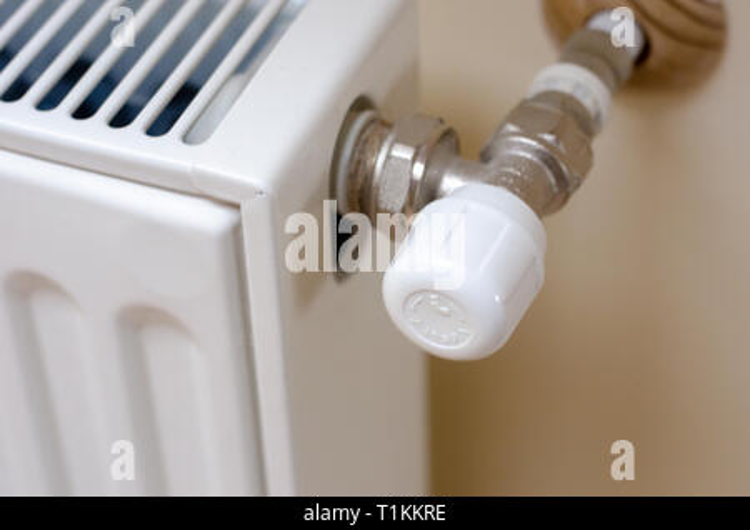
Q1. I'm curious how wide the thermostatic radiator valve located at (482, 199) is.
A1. Around 0.067 m.

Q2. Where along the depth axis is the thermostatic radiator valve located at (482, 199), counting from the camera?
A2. Around 0.477 m.

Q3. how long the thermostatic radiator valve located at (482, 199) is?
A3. Around 0.107 m.

